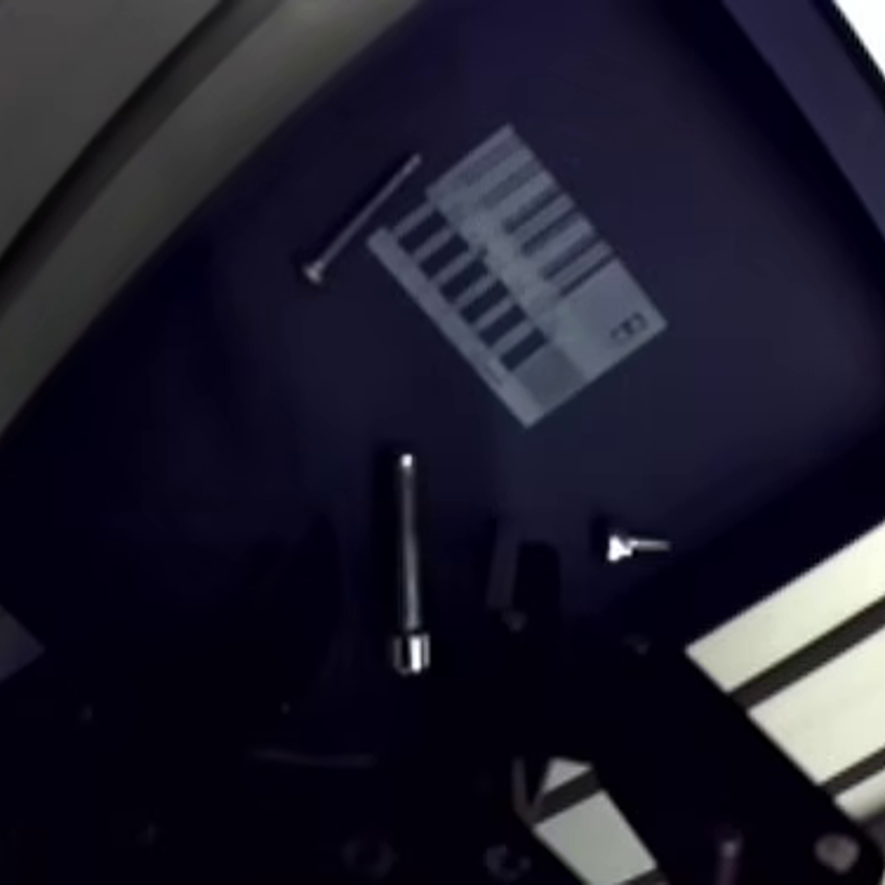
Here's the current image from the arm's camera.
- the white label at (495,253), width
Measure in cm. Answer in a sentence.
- A grasp on the white label at (495,253) requires a jaw opening of about 4.9 centimeters.
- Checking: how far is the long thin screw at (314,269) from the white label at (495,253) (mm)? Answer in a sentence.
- Measured point to point, the long thin screw at (314,269) and the white label at (495,253) are 34 millimeters apart.
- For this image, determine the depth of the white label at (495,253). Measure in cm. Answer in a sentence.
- From the viewpoint of this photo, the white label at (495,253) is 16.7 centimeters away.
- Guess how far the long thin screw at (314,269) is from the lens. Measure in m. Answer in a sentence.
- The long thin screw at (314,269) sits 0.162 meters from the camera.
